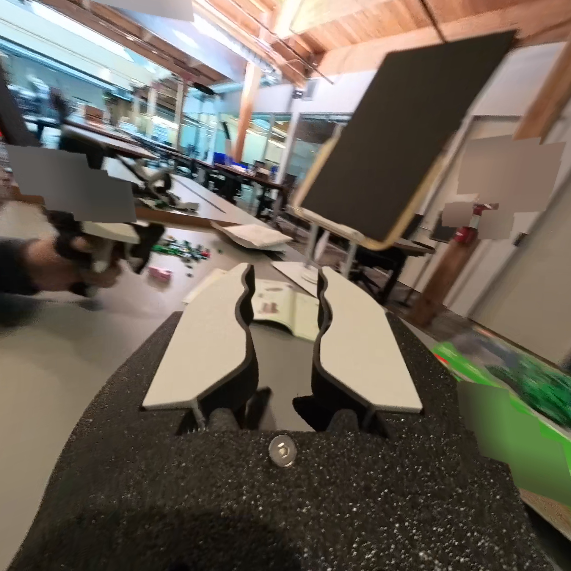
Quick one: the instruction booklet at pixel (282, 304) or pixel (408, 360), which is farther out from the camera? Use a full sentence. Of pixel (408, 360) and the instruction booklet at pixel (282, 304), the one with the larger depth is the instruction booklet at pixel (282, 304).
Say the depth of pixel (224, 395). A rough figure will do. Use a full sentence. In this image, the depth of pixel (224, 395) is roughly 3 in.
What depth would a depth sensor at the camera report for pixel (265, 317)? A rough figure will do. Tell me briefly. The camera is separated from pixel (265, 317) by 16 in.
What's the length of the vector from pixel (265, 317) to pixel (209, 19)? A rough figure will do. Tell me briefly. Pixel (265, 317) and pixel (209, 19) are 212 in apart.
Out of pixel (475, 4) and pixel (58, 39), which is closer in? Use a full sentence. Pixel (475, 4) and pixel (58, 39) differ in depth, and the closer of them is pixel (475, 4).
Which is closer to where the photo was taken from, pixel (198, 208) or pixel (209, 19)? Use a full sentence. Looking at pixel (198, 208) and pixel (209, 19), what sits nearer the lens is pixel (198, 208).
